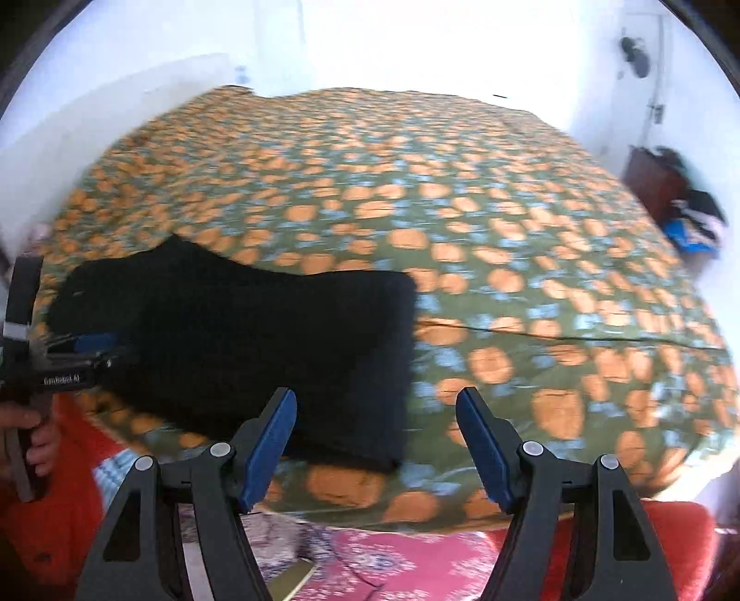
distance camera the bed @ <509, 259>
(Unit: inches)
Relative to the camera, the bed @ <509, 259> sits at a depth of 11.9 inches.
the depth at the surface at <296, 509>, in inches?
The surface at <296, 509> lies at roughly 5.8 inches from the camera.
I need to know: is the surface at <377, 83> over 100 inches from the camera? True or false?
false
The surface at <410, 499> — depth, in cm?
The camera is separated from the surface at <410, 499> by 15.4 centimeters.
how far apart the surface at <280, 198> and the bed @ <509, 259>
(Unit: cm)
The surface at <280, 198> and the bed @ <509, 259> are 33.7 centimeters apart.
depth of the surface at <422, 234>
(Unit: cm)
The surface at <422, 234> lies at roughly 32.8 centimeters from the camera.
